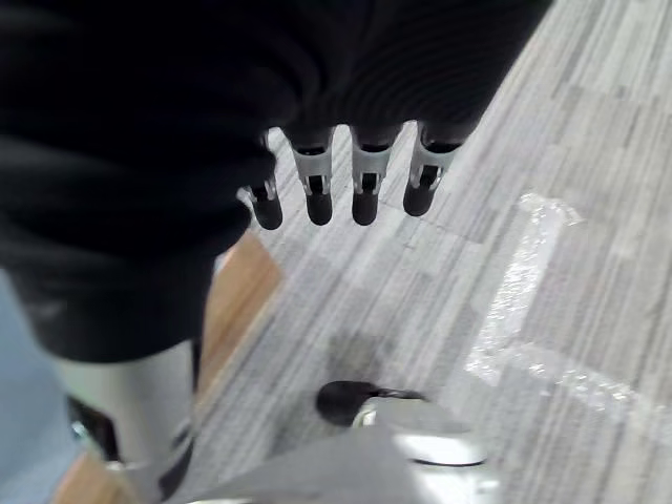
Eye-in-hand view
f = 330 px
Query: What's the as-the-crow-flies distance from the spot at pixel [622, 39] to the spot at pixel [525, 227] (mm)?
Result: Straight line: 534mm.
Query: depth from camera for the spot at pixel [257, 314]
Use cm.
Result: It's 63cm away.
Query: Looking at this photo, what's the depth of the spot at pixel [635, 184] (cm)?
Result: About 60cm from the camera.
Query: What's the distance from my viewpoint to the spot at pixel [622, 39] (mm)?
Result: I'd say 712mm.
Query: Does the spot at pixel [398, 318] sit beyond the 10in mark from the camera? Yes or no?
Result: yes
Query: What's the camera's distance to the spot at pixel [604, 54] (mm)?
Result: Estimated at 707mm.
